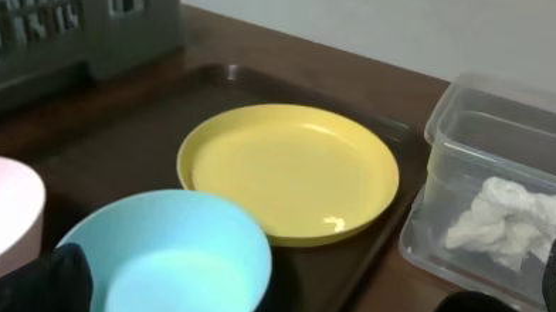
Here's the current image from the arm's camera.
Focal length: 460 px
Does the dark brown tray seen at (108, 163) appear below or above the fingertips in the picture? Above.
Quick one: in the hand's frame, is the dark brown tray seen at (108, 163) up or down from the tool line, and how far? 0.130 m down.
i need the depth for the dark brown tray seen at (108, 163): 0.392 m.
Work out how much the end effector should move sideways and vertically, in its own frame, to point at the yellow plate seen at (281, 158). 0.026 m to the left; 0.139 m down.
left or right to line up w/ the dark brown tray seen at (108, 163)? Left.
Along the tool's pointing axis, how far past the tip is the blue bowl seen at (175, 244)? 0.170 m.
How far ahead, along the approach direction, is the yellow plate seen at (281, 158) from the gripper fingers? 0.292 m.
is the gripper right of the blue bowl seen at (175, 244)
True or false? True.
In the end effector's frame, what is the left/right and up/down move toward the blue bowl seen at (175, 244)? 0.089 m to the left; 0.135 m down.
